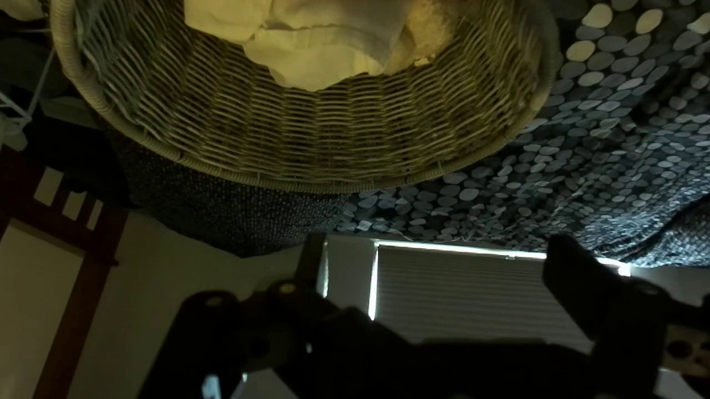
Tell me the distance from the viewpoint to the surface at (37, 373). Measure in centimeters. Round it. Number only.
104
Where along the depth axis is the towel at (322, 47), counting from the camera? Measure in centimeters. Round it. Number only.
27
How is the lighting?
The scene is dim, with bright light leaking in around the window blind.
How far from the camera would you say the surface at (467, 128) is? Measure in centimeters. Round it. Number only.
33
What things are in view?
A wicker basket, pale cloths, patterned bedding, a covered window and black gripper parts
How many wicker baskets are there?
One
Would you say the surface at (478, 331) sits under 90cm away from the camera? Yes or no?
No
